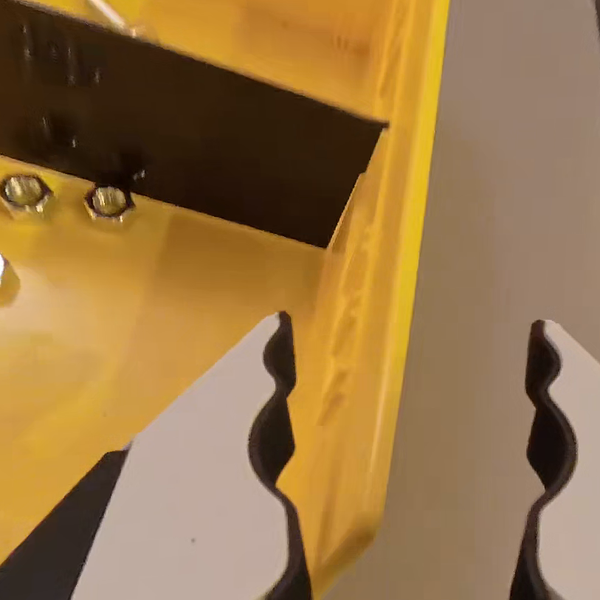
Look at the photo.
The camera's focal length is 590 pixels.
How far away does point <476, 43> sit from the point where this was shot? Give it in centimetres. 36.3 centimetres
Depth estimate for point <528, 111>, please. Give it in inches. 13.4 inches
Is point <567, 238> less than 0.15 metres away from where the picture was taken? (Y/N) N
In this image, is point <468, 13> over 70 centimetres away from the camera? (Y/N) N
